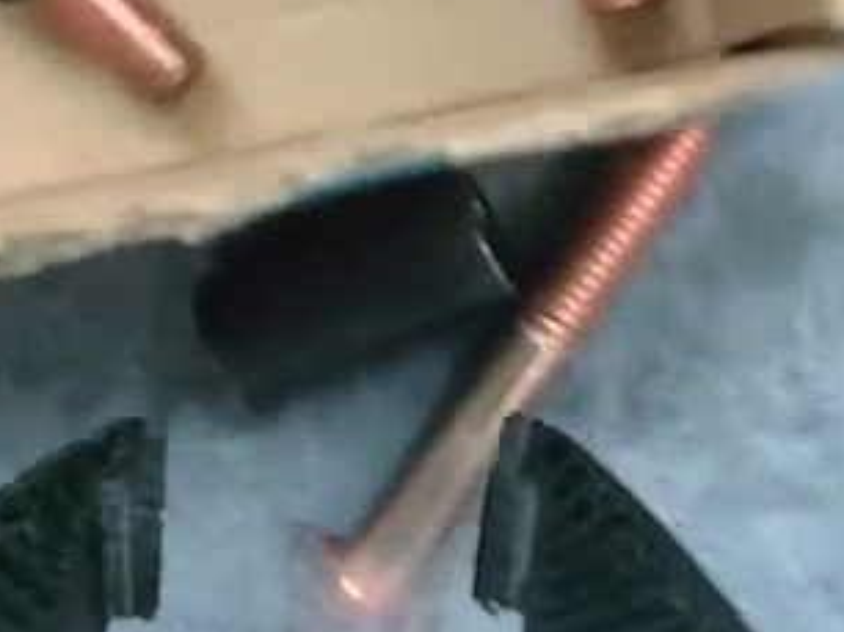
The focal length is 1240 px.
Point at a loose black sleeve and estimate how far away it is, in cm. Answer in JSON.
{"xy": [346, 280], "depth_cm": 13.7}
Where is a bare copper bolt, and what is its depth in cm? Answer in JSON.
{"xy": [511, 384], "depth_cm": 14.0}
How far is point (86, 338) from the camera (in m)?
0.16
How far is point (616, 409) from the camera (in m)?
0.15
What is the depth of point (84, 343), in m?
0.16
